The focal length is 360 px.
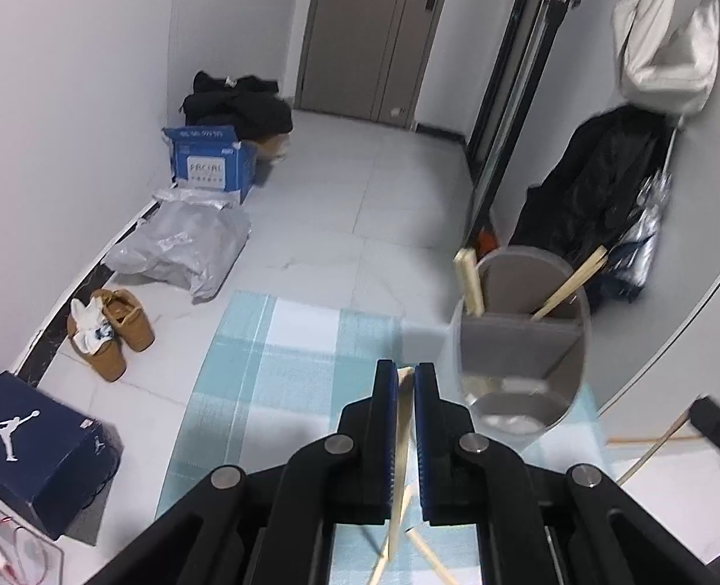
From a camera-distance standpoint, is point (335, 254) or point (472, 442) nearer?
point (472, 442)

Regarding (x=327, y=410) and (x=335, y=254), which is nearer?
(x=327, y=410)

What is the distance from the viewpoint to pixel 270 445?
11.50 inches

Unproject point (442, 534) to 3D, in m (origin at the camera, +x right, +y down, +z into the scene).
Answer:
(0.063, 0.205, 0.250)

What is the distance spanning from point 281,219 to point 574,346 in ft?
3.91

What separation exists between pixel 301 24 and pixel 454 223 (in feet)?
5.76

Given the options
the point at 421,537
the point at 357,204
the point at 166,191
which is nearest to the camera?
the point at 421,537

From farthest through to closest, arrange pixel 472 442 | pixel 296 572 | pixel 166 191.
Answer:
pixel 166 191, pixel 472 442, pixel 296 572

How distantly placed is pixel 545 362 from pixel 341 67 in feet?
8.15

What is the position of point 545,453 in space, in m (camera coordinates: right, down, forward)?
(0.188, 0.170, 0.315)

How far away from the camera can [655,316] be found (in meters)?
0.44

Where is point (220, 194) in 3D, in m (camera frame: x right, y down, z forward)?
(-0.494, -0.337, 1.173)

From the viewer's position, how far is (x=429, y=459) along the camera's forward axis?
7.8cm

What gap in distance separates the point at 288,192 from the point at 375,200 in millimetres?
376

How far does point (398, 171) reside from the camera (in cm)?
178.2

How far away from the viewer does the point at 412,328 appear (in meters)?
0.41

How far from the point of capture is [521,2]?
1416mm

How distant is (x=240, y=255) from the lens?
1119mm

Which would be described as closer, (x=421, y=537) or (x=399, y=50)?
(x=421, y=537)

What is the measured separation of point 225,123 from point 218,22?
0.56 meters

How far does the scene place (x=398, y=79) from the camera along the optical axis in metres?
2.15

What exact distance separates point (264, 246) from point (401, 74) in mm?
1715

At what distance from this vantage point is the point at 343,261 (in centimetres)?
118.1
